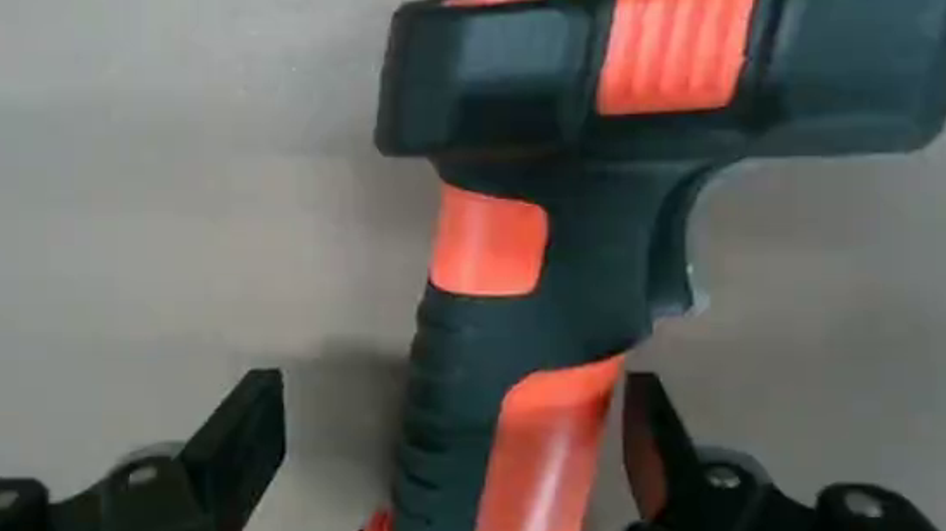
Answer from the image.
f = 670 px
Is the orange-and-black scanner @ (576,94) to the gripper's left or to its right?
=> right
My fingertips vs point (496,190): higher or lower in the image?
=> lower
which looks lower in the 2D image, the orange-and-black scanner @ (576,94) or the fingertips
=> the fingertips
